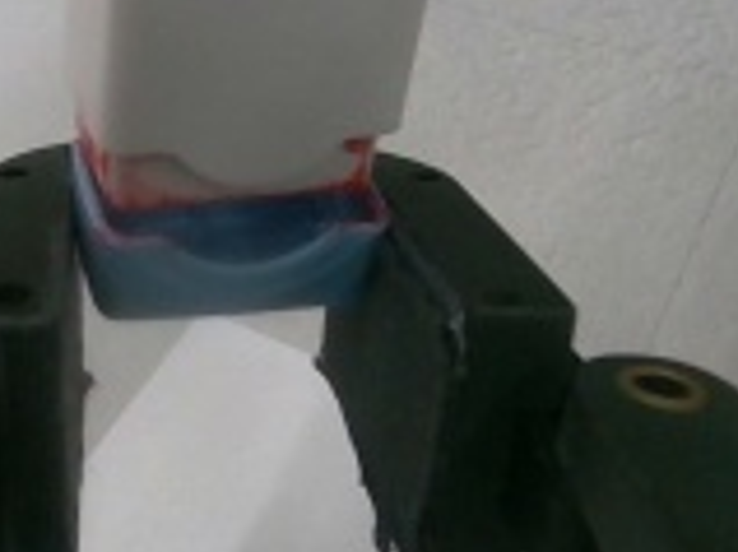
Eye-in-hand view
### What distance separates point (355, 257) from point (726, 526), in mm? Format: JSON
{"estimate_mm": 42}

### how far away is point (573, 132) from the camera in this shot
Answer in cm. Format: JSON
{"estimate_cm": 20.9}

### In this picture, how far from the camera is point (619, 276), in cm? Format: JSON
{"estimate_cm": 18.7}

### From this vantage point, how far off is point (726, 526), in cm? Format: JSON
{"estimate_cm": 7.0}

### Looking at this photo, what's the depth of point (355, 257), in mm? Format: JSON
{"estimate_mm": 100}

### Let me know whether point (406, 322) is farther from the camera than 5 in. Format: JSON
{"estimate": false}

